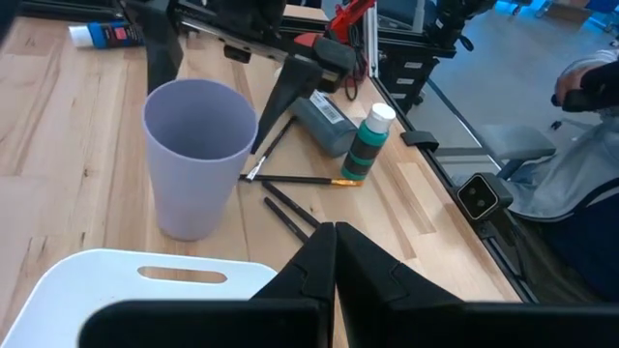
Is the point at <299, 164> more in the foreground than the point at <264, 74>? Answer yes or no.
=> yes
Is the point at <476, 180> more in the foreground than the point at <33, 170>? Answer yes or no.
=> no
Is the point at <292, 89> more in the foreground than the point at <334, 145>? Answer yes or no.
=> yes
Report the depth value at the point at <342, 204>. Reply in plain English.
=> In this image, the depth of the point at <342, 204> is roughly 14.4 inches.
